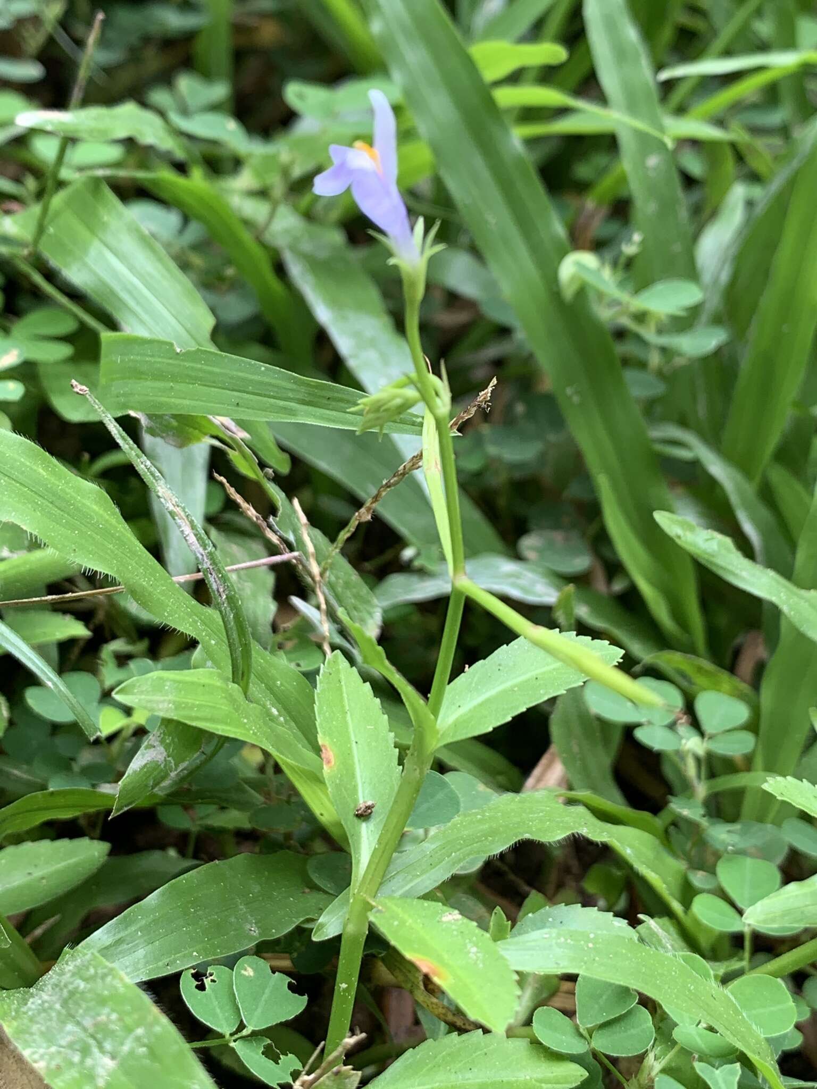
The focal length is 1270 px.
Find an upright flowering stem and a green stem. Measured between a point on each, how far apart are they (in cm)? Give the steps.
Upright flowering stem: at (423, 735), depth ≈ 9.6 cm
Green stem: at (372, 887), depth ≈ 9.9 cm
Difference across the image ≈ 1.3 cm
Depth difference = 9.9 - 9.6 = 0.3 cm
Distance = √(difference across the image² + depth difference²) = √(1.3² + 0.3²) = 1.3 cm
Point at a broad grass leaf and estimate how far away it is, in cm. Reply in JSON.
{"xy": [221, 386], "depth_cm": 11.8}
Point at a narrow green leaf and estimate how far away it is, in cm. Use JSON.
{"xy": [501, 836], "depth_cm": 10.5}
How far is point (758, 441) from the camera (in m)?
0.153
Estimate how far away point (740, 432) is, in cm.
15.5
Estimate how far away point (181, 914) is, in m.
0.104
